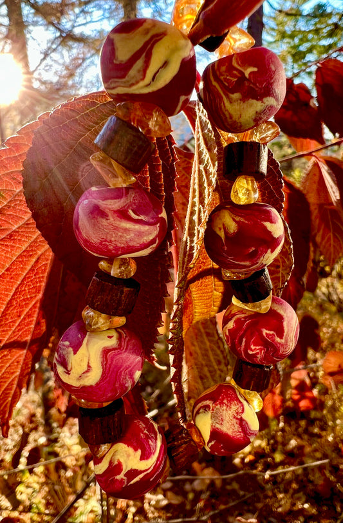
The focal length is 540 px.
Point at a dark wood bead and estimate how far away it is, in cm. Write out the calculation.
Location: (125, 143)
Edge pixels: (103, 127), (147, 161)
Size in the image = √((147 - 103)² + (161 - 127)²) = 56 px
Real size ≈ 1.2 cm
Distance = focal length × real size / size in the image = 540 × 1.2 / 56 = 11.6 cm
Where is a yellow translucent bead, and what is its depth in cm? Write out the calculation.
Location: (111, 171)
Edge pixels: (91, 155), (131, 184)
Size in the image = √((131 - 91)² + (184 - 155)²) = 49 px
Real size ≈ 1.1 cm
Distance = focal length × real size / size in the image = 540 × 1.1 / 49 = 12.1 cm
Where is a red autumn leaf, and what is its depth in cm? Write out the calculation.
Location: (73, 177)
Edge pixels: (54, 111), (152, 357)
Size in the image = √((152 - 54)² + (357 - 111)²) = 265 px
Real size ≈ 6.7 cm
Distance = focal length × real size / size in the image = 540 × 6.7 / 265 = 13.7 cm
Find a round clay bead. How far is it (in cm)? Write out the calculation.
Location: (149, 64)
Edge pixels: (105, 40), (192, 89)
Size in the image = √((192 - 105)² + (89 - 40)²) = 100 px
Real size ≈ 2.0 cm
Distance = focal length × real size / size in the image = 540 × 2.0 / 100 = 10.8 cm
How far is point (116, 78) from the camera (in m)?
0.109
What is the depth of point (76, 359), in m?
0.125
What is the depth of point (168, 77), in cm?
10.9
